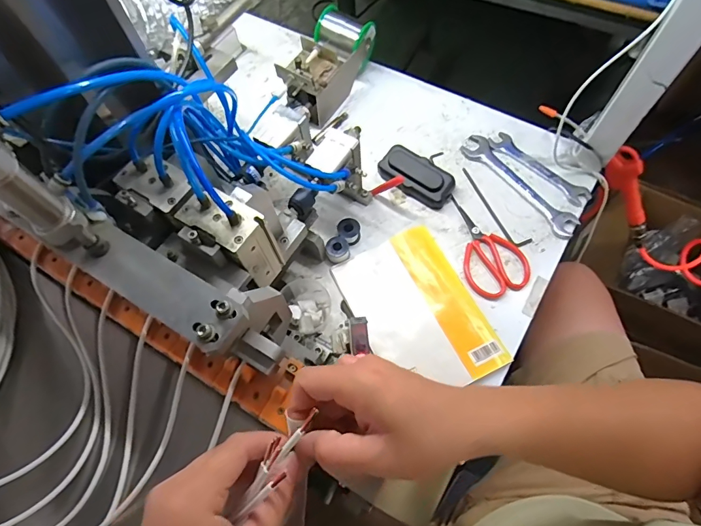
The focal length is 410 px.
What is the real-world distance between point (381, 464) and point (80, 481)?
0.27 meters

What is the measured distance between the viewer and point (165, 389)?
372 millimetres

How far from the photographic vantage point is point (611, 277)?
3.076ft

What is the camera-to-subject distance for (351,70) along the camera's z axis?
2.074 ft

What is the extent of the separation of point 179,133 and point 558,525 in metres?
0.45

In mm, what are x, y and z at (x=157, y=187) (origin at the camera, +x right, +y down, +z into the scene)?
(-172, -67, 368)

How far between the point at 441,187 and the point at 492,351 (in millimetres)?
222

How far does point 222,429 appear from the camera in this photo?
340 mm

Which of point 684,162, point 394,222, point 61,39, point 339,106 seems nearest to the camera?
point 61,39

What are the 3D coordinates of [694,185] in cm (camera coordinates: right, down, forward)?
(102.1, -22.7, 120.0)

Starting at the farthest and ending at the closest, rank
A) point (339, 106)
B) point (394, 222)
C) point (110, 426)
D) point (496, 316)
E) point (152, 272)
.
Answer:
point (339, 106), point (394, 222), point (496, 316), point (110, 426), point (152, 272)

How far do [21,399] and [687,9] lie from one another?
73.3 centimetres

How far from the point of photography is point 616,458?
0.897 feet

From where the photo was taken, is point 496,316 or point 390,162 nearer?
point 496,316

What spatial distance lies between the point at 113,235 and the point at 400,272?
0.32 meters

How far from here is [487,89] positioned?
1.56 metres

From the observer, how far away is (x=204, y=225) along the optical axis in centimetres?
35.0

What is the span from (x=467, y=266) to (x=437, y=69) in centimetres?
141.6

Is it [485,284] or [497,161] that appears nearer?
[485,284]

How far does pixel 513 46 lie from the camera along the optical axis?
1363mm

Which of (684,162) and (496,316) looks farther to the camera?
(684,162)

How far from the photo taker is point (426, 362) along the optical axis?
0.47 metres

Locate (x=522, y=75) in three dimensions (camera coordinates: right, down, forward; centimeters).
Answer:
(59.1, -64.1, 140.7)
